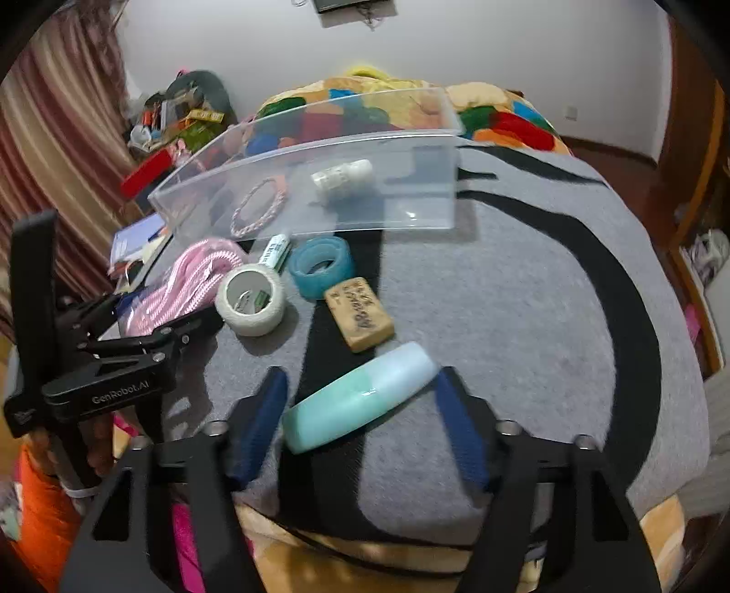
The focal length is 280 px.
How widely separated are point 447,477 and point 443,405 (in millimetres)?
31

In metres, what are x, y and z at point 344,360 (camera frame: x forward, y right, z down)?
(0.137, -0.007, 0.028)

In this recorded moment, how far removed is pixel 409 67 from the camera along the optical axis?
1.155 m

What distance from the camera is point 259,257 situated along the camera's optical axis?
0.209 metres

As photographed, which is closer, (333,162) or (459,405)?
(459,405)

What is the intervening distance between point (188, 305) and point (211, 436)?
0.118m

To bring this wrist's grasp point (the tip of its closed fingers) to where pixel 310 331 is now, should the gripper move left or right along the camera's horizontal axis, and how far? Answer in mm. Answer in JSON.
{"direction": "left", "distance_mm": 27}

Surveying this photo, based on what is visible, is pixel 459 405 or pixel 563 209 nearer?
pixel 459 405

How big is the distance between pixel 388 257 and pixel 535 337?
0.331ft

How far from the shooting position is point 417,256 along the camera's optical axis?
17.0 cm

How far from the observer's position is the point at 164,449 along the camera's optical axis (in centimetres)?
6.2

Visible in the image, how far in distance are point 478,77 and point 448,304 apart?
1.738 metres

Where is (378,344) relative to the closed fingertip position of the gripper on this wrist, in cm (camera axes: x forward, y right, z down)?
(0.9, 0.9, -1.6)

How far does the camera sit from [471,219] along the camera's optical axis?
18.1 cm

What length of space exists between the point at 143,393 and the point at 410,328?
140mm

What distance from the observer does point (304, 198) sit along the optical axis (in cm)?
18.2

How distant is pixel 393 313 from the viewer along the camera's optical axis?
148 mm

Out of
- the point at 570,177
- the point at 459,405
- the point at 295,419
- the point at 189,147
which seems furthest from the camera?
the point at 189,147

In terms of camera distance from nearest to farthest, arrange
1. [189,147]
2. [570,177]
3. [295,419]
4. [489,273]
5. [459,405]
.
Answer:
[459,405]
[295,419]
[489,273]
[570,177]
[189,147]

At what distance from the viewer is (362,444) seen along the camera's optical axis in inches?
4.28

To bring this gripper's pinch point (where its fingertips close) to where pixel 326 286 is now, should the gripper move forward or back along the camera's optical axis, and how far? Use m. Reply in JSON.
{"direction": "forward", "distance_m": 0.030}

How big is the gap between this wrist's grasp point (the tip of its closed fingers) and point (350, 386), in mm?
19

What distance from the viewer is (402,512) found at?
0.089 metres

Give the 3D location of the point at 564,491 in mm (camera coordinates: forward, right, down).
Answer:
(51, 61, 55)

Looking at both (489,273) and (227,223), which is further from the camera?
(227,223)

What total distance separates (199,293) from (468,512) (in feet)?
0.628

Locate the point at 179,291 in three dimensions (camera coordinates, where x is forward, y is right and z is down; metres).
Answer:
(0.170, -0.125, -0.009)
